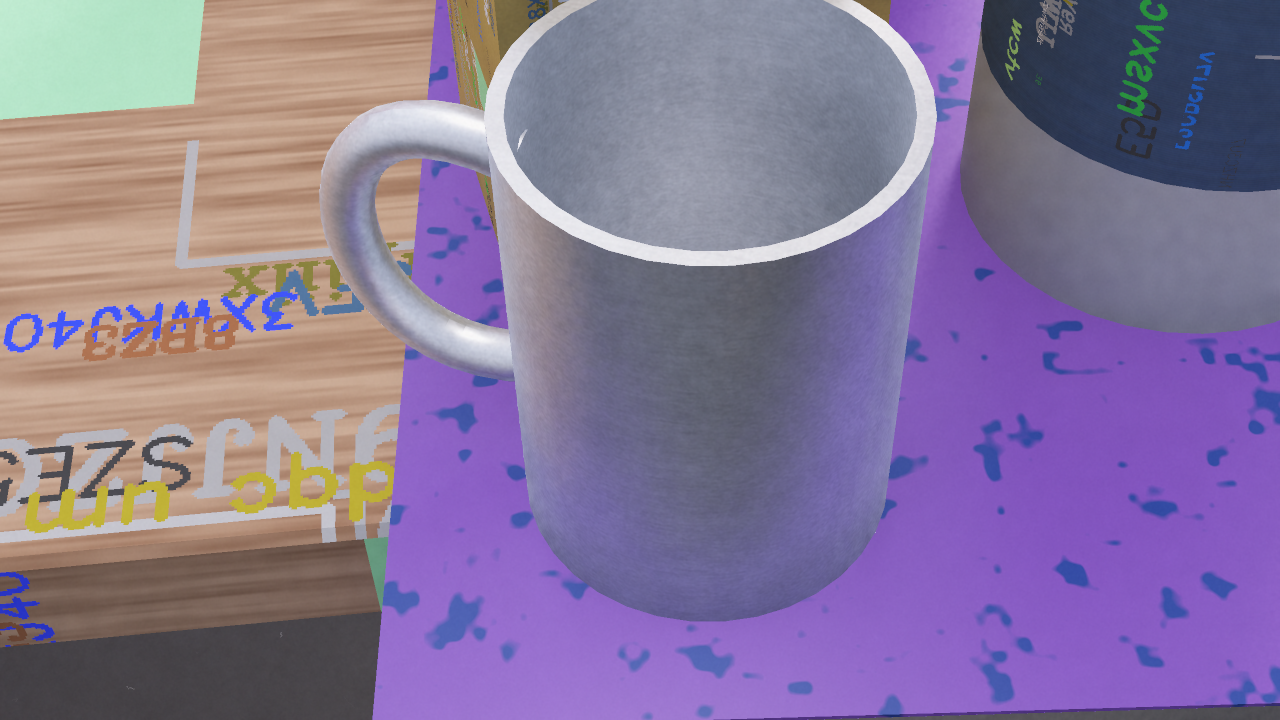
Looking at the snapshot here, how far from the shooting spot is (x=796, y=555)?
0.31 m

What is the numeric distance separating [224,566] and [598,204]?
0.10 meters

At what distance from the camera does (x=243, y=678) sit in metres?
1.11

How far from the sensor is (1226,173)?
33.3 cm

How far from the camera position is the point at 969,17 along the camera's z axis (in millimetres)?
436

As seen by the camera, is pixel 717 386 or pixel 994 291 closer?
pixel 717 386

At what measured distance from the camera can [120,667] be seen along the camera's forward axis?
1119 mm

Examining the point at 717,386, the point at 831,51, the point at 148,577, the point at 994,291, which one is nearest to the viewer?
the point at 717,386

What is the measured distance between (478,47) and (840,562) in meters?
0.12

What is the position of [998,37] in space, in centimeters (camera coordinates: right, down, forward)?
(7.1, -6.4, 35.3)

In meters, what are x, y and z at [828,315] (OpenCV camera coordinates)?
(0.028, -0.007, 0.269)

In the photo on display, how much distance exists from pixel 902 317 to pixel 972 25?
0.17m

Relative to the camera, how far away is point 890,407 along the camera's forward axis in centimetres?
30.7

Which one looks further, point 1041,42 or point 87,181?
point 87,181

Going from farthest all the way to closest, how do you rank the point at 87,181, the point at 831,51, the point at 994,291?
the point at 87,181
the point at 994,291
the point at 831,51

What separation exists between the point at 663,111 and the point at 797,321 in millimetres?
68

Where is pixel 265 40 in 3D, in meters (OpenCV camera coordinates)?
(-0.092, -0.078, 0.438)

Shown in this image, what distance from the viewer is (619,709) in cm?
31.2

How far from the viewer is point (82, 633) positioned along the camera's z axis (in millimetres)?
356

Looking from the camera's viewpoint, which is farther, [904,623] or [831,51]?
[904,623]

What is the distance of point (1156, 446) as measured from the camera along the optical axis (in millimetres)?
348

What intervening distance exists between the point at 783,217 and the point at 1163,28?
0.247ft

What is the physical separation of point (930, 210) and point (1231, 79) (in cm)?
8.7
